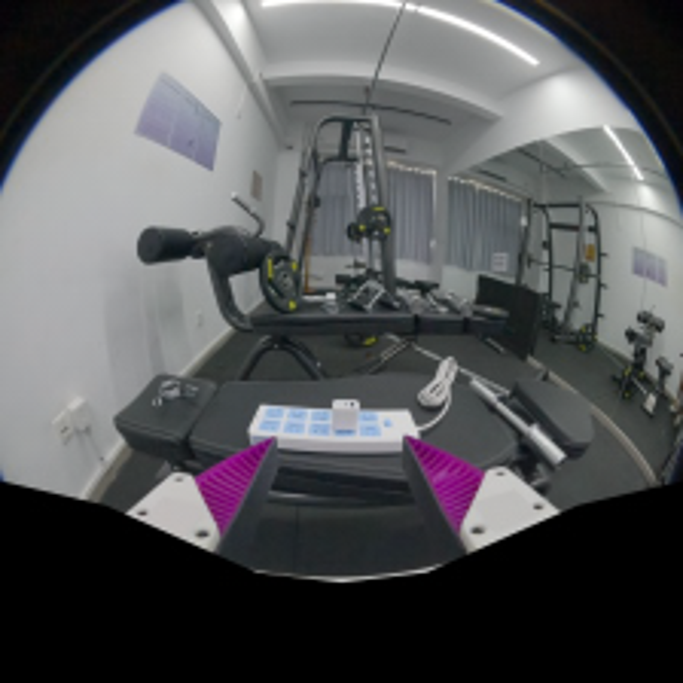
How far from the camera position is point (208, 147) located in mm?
1313

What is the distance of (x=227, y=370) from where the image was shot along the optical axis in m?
1.748

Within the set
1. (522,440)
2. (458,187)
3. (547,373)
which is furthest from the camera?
(458,187)

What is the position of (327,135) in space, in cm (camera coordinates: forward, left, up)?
(340.8, 23.2, 336.2)

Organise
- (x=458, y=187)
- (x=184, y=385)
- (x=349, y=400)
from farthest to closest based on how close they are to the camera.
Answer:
(x=458, y=187) > (x=184, y=385) > (x=349, y=400)

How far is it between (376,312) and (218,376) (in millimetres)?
1188

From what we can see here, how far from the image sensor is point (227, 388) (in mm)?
605

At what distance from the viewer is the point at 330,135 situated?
134.22 inches

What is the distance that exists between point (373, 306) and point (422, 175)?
425.1cm

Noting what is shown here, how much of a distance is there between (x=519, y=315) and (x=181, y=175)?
3.069 meters

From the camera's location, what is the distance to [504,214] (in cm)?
428.5

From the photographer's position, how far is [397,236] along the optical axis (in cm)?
444.2

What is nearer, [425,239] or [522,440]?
[522,440]

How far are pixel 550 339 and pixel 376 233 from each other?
284.5cm

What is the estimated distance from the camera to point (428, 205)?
4251 millimetres

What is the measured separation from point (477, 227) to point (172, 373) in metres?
5.308

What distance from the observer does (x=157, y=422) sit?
442 millimetres

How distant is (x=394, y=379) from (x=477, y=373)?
157.1cm

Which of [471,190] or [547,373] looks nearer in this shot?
[547,373]

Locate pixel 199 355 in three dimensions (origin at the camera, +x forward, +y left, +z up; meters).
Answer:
(1.759, 1.042, -0.108)

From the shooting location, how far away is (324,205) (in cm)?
417.2

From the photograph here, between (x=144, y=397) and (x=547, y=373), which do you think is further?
(x=547, y=373)

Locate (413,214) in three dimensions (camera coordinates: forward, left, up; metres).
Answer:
(4.305, -1.279, 2.256)
